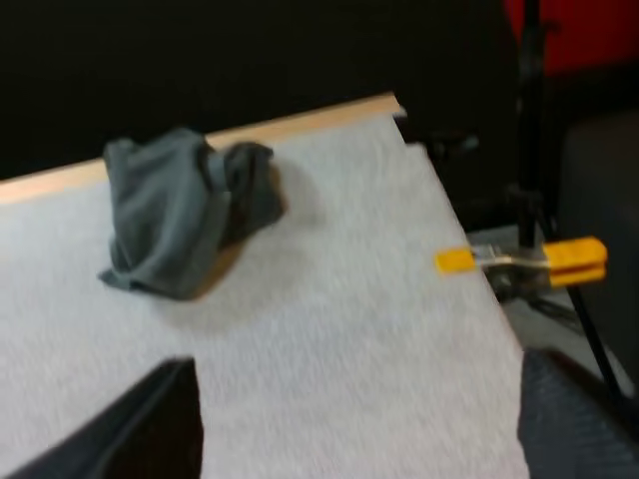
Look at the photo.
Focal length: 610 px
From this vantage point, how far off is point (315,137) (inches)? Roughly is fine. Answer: 29
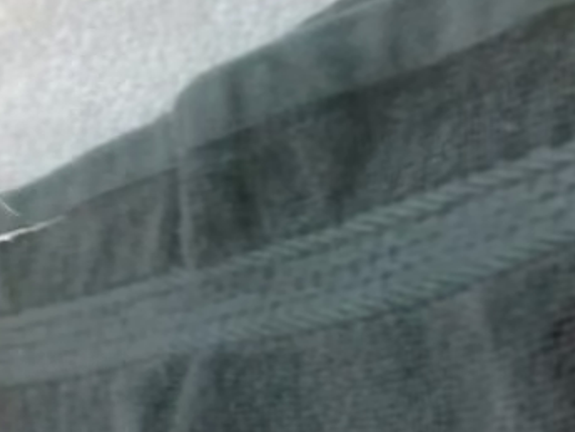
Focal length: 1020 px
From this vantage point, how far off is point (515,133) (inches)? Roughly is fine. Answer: 9
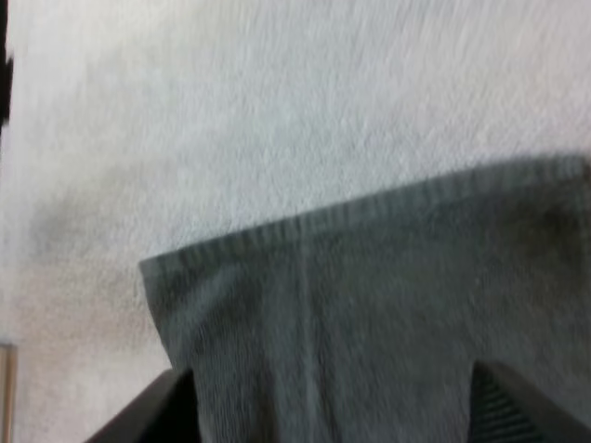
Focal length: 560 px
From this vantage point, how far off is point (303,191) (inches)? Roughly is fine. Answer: 13
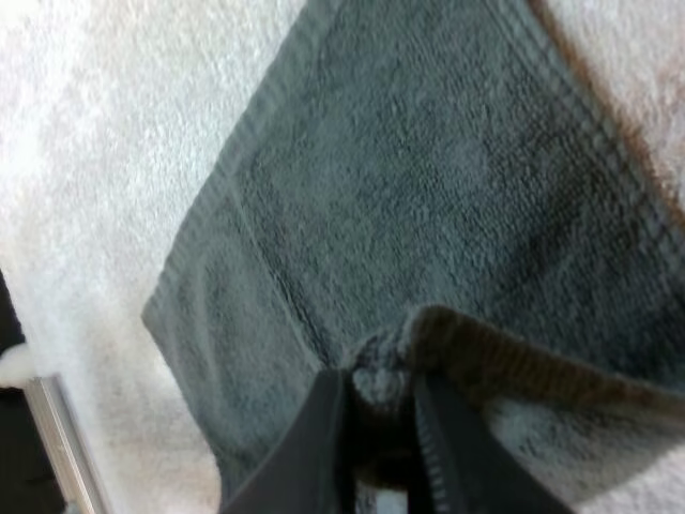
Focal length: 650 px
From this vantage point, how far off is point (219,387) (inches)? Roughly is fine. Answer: 14
